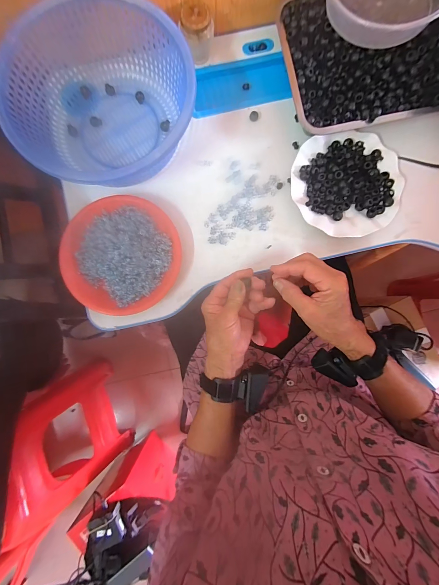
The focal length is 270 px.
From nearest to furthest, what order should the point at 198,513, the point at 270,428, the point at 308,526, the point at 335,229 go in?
the point at 308,526, the point at 198,513, the point at 270,428, the point at 335,229

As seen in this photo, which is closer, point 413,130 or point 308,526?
point 308,526

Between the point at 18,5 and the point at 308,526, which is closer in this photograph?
the point at 308,526

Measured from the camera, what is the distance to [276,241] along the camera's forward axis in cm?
46.0

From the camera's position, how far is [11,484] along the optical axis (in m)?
0.56

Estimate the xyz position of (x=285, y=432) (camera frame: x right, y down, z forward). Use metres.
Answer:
(0.088, 0.188, 0.356)

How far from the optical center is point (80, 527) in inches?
28.34

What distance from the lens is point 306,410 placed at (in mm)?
372

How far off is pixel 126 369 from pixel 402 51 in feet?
3.74

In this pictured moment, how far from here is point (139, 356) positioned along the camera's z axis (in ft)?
3.54

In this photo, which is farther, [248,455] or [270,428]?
[270,428]

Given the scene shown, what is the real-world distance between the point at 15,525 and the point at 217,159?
2.838ft

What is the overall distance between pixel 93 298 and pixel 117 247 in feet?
0.31

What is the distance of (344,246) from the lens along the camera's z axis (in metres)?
0.46

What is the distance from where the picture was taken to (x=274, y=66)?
489 mm

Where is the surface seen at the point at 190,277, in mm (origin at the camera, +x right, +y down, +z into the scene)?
(-51, -26, 457)

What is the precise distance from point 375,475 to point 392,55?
0.57 m

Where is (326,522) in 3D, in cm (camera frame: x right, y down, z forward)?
(8.8, 18.8, 21.8)

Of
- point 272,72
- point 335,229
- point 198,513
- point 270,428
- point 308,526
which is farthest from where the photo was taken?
point 272,72

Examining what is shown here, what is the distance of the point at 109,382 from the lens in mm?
1014

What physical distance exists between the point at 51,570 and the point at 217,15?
1771mm

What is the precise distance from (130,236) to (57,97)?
0.28 m

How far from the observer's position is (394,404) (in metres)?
0.36
